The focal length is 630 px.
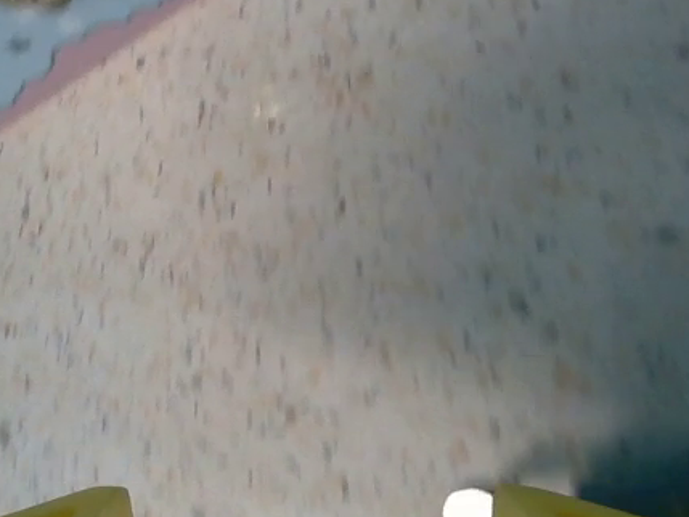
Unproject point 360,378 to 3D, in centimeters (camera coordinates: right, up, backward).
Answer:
(0.3, -2.7, -14.0)

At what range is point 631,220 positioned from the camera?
118mm

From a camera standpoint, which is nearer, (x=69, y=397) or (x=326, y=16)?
(x=326, y=16)

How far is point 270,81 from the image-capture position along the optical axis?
155 mm

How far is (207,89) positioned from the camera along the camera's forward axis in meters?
0.163

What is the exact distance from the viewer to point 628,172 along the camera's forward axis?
119 mm

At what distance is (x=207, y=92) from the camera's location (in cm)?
16.3

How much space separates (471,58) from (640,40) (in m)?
0.031

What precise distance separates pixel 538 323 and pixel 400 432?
0.037m

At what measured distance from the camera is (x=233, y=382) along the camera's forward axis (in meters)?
0.155

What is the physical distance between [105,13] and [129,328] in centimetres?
8.4

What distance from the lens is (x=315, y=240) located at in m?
0.147

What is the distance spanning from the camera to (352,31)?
0.145 metres

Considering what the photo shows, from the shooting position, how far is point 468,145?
0.434 ft

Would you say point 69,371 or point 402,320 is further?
point 69,371

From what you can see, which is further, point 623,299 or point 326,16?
point 326,16

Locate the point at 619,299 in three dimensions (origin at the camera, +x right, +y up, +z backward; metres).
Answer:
(0.050, -0.008, -0.118)

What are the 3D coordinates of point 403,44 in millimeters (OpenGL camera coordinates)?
(13, 47, -140)

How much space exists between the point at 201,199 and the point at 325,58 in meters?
0.047

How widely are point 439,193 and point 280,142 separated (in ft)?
0.139

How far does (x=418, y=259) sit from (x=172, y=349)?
7.2 centimetres

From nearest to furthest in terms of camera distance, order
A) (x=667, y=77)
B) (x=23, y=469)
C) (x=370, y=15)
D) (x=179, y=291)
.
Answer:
(x=667, y=77)
(x=370, y=15)
(x=179, y=291)
(x=23, y=469)

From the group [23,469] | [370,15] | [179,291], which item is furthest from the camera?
[23,469]
